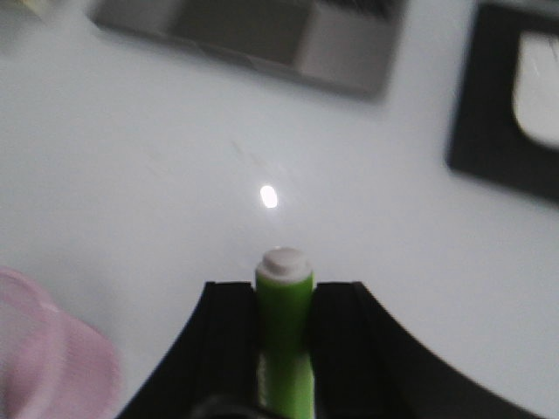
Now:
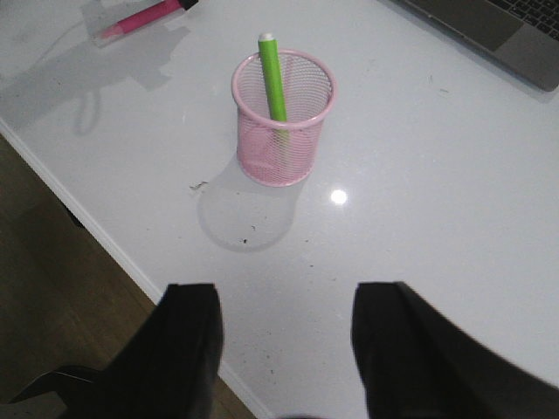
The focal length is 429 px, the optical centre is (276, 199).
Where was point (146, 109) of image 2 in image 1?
out of view
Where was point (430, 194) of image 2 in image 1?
hidden
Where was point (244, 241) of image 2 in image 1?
out of view
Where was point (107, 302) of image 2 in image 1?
out of view
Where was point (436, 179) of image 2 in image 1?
hidden
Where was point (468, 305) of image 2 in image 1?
out of view
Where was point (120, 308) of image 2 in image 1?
out of view
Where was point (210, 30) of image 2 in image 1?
out of view
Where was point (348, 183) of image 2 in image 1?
hidden
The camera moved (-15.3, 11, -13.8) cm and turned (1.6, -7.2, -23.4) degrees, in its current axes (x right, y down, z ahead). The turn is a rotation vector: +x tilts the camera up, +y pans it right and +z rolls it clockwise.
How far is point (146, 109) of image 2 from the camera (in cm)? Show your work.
Same point in image 1: out of view, so can't triangulate
Depth by eye ≈ 46.9 cm
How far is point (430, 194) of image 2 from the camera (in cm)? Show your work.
Same point in image 1: hidden, so can't triangulate
Depth by eye ≈ 44.1 cm
